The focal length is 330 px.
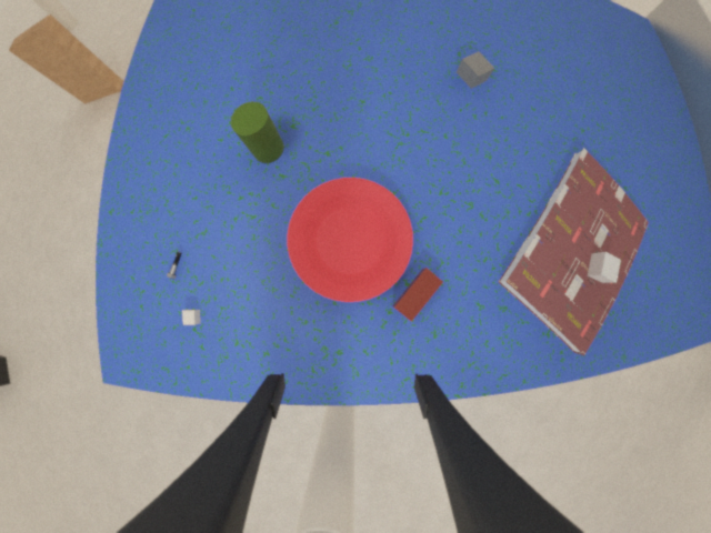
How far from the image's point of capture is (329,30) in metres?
0.409

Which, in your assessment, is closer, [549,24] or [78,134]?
[549,24]

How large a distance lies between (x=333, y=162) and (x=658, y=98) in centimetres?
67.7

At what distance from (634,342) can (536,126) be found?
0.371m

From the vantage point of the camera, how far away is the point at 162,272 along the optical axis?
1.279 ft

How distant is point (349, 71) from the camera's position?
0.404 metres

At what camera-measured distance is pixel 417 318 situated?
0.386 meters

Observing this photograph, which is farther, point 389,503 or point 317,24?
point 389,503

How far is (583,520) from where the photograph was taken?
117.1 centimetres

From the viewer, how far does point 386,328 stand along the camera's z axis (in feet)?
1.266

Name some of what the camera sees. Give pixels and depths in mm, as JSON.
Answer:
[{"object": "book", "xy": [568, 251], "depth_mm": 366}, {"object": "bolt", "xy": [174, 265], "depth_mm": 381}, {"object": "cube", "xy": [191, 317], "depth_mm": 369}, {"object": "plate", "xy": [350, 239], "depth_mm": 387}, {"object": "block", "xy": [418, 293], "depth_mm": 366}, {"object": "cylinder", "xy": [257, 131], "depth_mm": 311}]

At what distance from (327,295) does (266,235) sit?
0.352 feet

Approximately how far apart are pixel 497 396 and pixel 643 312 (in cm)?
96.9

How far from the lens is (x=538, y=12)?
1.358 ft

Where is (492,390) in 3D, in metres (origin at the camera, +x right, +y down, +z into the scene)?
(0.177, 0.160, 0.381)

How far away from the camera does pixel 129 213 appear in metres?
0.395

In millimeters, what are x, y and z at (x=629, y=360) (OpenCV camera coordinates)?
(432, 148, 381)
